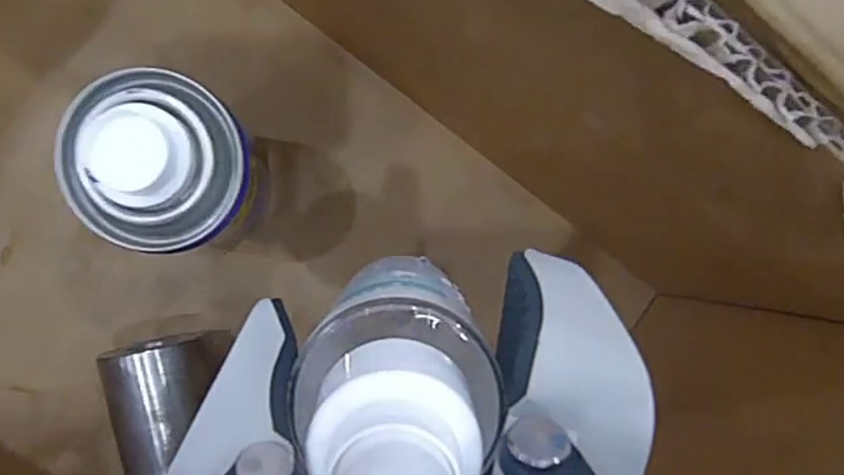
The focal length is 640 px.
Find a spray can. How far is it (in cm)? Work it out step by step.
Location: (151, 172)
Edge pixels: (55, 161), (252, 161)
Apparent size = 252 − 55 = 197 px
Actual size ≈ 4.5 cm
Distance from the camera = focal length × actual size ÷ apparent size = 640 × 4.5 ÷ 197 = 14.6 cm
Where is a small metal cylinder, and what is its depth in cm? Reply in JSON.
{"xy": [156, 402], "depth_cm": 21.6}
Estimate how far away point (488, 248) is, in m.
0.260
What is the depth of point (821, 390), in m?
0.167
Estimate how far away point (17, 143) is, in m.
0.231
